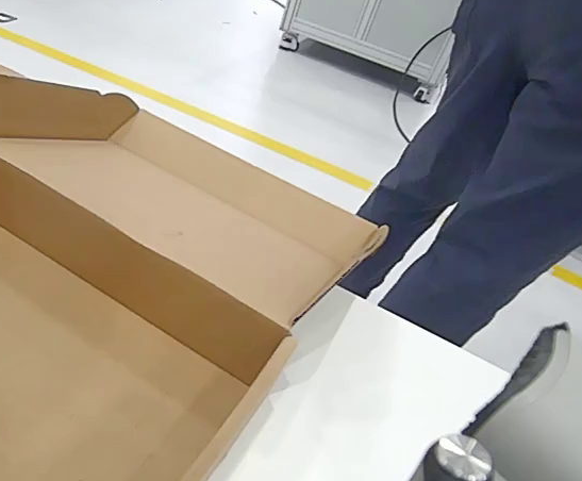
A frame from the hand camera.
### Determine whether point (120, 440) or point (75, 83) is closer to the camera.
point (120, 440)

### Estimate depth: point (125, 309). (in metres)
0.39 m

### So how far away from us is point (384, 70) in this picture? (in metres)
2.92 m

